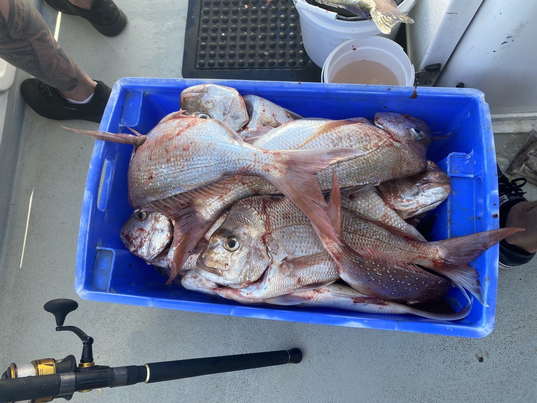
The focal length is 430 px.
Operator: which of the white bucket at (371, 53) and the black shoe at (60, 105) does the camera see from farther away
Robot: The black shoe.
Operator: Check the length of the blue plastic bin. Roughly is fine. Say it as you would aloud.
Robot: Seven hundred sixty-nine millimetres.
